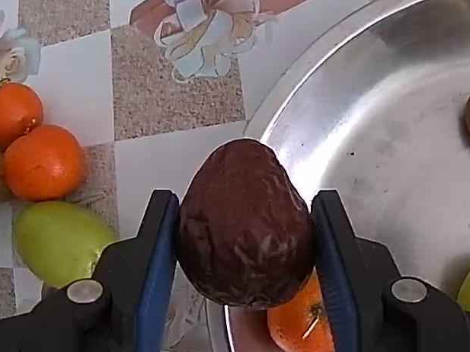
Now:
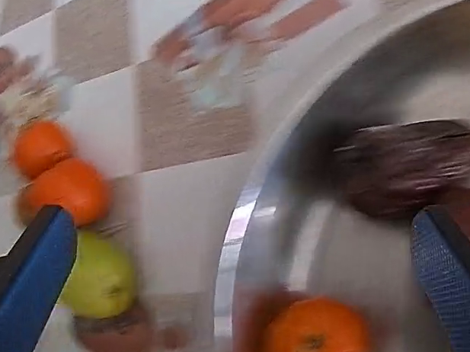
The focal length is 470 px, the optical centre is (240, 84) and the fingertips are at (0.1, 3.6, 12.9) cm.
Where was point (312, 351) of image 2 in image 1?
[314, 318]
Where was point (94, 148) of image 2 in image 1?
[66, 115]
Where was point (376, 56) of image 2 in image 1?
[369, 37]
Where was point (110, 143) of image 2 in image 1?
[84, 110]
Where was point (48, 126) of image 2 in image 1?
[18, 90]
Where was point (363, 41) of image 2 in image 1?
[358, 22]
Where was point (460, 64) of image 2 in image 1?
[447, 49]
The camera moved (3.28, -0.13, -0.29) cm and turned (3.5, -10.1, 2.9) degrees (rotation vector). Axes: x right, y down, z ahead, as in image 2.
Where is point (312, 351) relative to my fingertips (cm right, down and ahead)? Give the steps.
In image 1: (314, 318)
Lens distortion: noticeable, but triangulation still works here
With the camera's turn undone = (314, 318) rotated by (-3.5, 10.1, -2.9) degrees = (420, 361)
Shift in x = 420 - 312 = 108 px
Pixels from centre = 420 - 240 = 180 px
Depth = (focal length * move right - pixels from centre * move ahead) / shift = (470 * 3.28 - 180 * (-0.29)) / 108 = (1541.6 - (-52.2)) / 108 = 1593.8 / 108 = 14.8 cm
Right of the camera ~ 2.6 cm
Down from the camera ~ 9.7 cm
Offset = (right, down, depth) - fingertips = (2.6, 9.7, 14.8) - (0.1, 3.6, 12.9) = (2.5, 6.1, 1.9) cm
Between the fingers? no
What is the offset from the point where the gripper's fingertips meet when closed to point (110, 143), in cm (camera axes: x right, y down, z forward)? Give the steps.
In image 1: (84, 110)
Lens distortion: small
With the camera's turn undone = (84, 110) rotated by (-3.5, 10.1, -2.9) degrees = (173, 143)
Shift in x = 173 - 110 = 63 px
Pixels from centre = 173 - 240 = -67 px
Depth = (focal length * move right - pixels from centre * move ahead) / shift = (470 * 3.28 - (-67) * (-0.29)) / 63 = (1541.6 - 19.43) / 63 = 1522.17 / 63 = 24.2 cm
Right of the camera ~ -6.9 cm
Down from the camera ~ 3.2 cm
Offset = (right, down, depth) - fingertips = (-6.9, 3.2, 24.2) - (0.1, 3.6, 12.9) = (-7.0, -0.4, 11.3) cm
Between the fingers? no
